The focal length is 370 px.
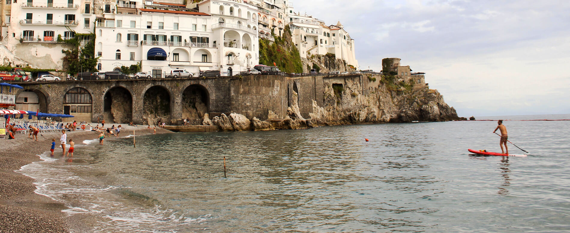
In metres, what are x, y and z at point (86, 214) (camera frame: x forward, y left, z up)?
(9.40, 5.07, -2.51)

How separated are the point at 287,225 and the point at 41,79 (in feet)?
147

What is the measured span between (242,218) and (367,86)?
6662 centimetres

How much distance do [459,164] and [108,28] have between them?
152ft

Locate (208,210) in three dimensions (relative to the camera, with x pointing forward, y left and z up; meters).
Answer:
(10.26, 2.12, -2.61)

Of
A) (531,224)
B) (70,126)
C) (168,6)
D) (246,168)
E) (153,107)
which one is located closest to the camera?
(531,224)

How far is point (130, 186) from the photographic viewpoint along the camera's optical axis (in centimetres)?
1323

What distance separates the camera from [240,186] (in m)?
13.5

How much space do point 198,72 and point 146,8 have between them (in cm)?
1312

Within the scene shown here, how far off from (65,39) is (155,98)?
14.5 m

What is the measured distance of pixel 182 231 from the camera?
852 cm

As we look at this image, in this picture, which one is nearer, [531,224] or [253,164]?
[531,224]

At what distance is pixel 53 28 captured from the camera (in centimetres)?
4906

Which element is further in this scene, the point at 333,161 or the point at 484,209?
the point at 333,161

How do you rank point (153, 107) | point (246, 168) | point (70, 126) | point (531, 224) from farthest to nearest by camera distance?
point (153, 107) > point (70, 126) > point (246, 168) > point (531, 224)

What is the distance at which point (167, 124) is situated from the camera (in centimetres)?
4834

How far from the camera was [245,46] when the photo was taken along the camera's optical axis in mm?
56906

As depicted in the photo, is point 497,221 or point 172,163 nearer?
point 497,221

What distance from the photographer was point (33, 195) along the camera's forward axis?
33.9 ft

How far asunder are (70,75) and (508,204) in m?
51.3

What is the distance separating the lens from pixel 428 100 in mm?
79250

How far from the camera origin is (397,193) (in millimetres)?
12344

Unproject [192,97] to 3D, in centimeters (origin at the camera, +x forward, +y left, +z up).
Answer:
(5038, 1269, 259)
